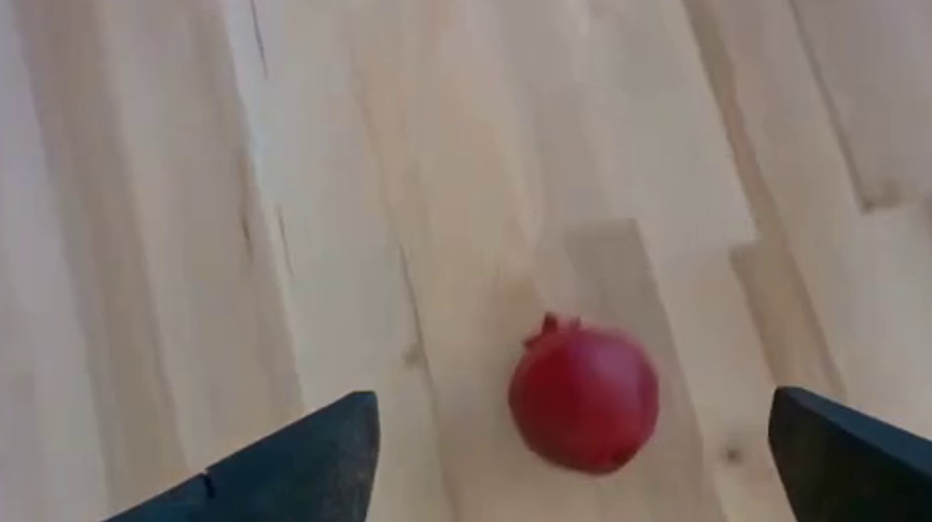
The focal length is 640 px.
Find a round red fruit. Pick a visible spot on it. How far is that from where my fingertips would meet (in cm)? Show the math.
Where the fingertips would meet: at (589, 423), depth: about 10.9 cm
Round red fruit: at (583, 388), depth: about 18.8 cm
Forward = object depth - fingertip depth = 18.8 - 10.9 = 7.9 cm
Right of the fingertips: about 0.6 cm
Down from the fingertips: about 0.3 cm
Distance = sqrt(forward^2 + right^2 + down^2) = sqrt(7.9^2 + 0.6^2 + 0.3^2) = 7.9 cm
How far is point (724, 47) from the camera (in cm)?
25.2
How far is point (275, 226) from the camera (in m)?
0.232
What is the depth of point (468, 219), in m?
0.236
